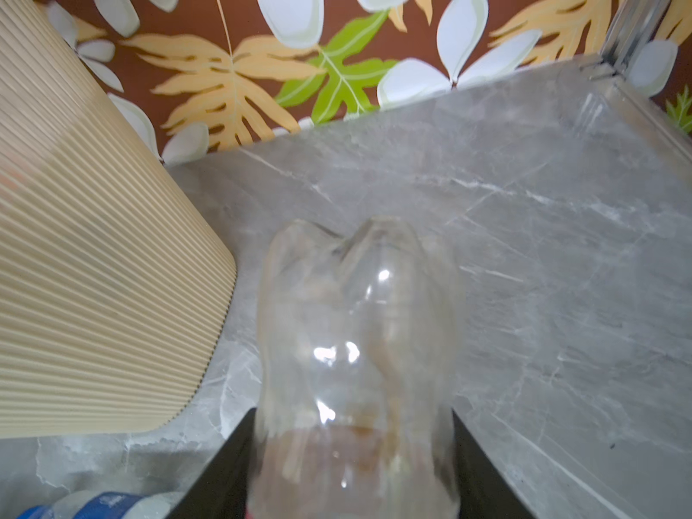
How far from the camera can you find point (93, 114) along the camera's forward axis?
179mm

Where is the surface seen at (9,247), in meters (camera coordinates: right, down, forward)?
(-0.163, -0.006, 0.140)

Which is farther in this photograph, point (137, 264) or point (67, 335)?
point (137, 264)

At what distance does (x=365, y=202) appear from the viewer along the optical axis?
1.162ft

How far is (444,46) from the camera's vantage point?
401 mm

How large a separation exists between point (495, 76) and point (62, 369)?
0.556 meters

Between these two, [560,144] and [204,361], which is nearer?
[204,361]

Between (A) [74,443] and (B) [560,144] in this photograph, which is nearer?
(A) [74,443]

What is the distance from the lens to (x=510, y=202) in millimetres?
312

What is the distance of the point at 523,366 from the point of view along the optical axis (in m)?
0.237

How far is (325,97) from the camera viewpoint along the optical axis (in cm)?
44.5

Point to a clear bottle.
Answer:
(357, 313)

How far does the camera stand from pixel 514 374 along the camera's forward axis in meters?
0.236

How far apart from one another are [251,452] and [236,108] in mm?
478

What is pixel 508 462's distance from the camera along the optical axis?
21.1 cm

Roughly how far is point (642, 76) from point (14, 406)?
27.96 inches

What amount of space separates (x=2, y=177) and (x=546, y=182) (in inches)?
16.52

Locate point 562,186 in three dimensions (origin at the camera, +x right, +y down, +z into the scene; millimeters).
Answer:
(229, -73, 309)
